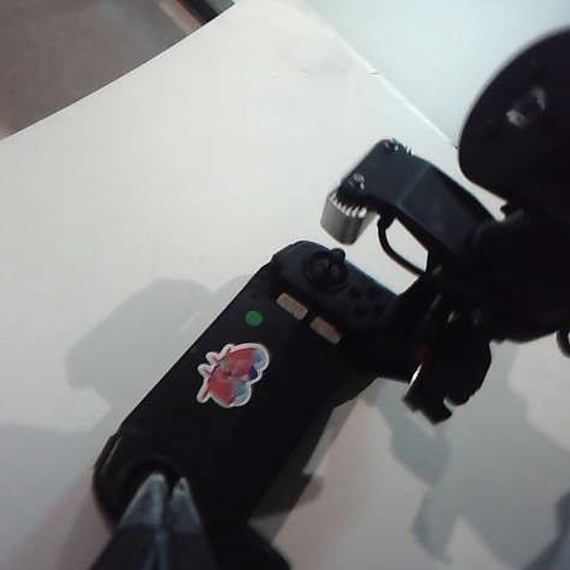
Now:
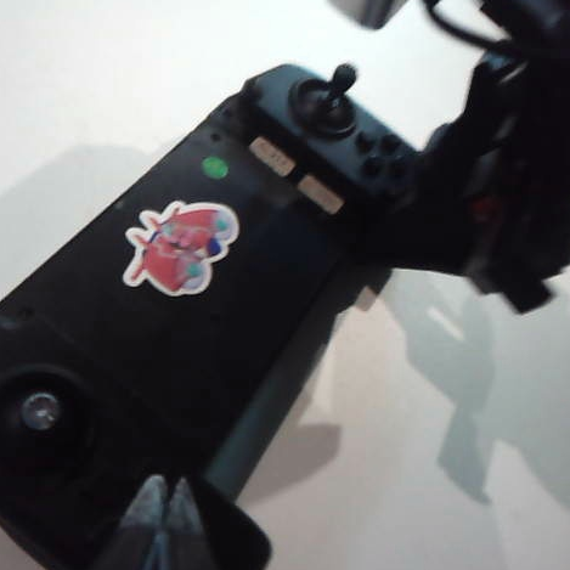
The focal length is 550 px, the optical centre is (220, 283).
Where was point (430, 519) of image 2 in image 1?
[396, 567]
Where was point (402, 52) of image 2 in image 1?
hidden
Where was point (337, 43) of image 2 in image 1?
hidden
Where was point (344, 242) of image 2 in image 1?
[340, 364]
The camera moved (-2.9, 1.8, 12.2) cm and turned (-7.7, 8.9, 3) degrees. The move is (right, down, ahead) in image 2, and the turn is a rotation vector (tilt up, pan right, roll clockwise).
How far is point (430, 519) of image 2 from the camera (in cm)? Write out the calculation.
Match in image 1: (396, 567)
Lens distortion: small
Corrected for the turn = (396, 567) rotated by (7.7, -8.9, -3) degrees = (310, 464)
Disparity in x = 310 − 430 = -120 px
Pixels from centre = 310 − 220 = 90 px
Depth = (focal length × move right − pixels from centre × move ahead) / disparity = (550 × (-2.9) − 90 × 12.2) / (-120) = (-1595 − 1098) / (-120) = -2693 / (-120) = 22.4 cm
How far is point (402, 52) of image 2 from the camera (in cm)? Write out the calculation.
Match in image 1: hidden, so can't triangulate
Depth by eye ≈ 34.1 cm
